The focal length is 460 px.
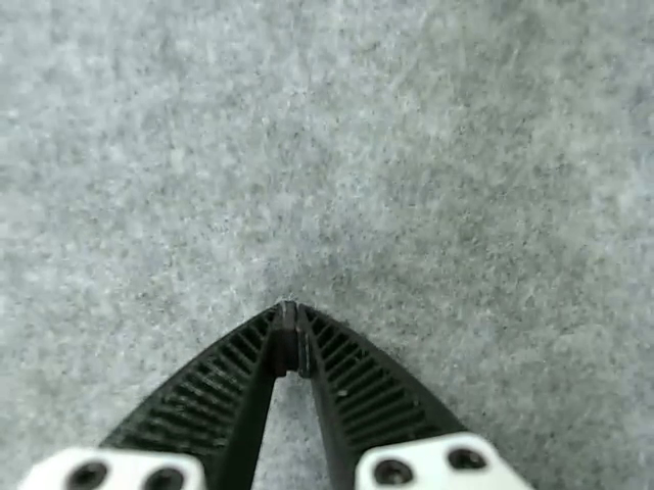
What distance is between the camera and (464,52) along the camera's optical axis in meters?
0.138

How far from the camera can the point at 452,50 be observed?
5.43 inches

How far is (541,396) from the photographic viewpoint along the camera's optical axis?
0.429 feet

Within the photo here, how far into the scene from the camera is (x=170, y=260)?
5.36 inches

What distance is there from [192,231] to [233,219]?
0.012 m

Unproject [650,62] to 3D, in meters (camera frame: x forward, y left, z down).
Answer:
(0.137, -0.099, -0.053)

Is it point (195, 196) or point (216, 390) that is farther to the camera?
point (195, 196)

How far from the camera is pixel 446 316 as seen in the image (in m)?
0.133

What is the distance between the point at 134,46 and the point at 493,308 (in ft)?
0.430

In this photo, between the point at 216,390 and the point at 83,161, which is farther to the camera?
the point at 83,161

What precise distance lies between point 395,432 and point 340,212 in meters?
0.068

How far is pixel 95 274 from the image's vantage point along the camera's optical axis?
0.447ft

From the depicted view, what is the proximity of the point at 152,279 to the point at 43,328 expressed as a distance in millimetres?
34

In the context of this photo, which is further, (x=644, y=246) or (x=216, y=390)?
(x=644, y=246)

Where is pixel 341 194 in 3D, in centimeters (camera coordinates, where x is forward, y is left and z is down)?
(13.6, -0.8, -1.4)

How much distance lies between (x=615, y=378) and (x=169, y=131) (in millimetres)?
147

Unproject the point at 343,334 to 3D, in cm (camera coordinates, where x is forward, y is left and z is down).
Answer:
(11.5, -0.7, 2.3)

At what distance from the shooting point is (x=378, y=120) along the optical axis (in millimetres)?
137

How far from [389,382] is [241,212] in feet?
0.217

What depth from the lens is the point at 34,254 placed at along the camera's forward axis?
0.450 ft

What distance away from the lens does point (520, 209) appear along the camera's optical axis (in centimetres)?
13.5
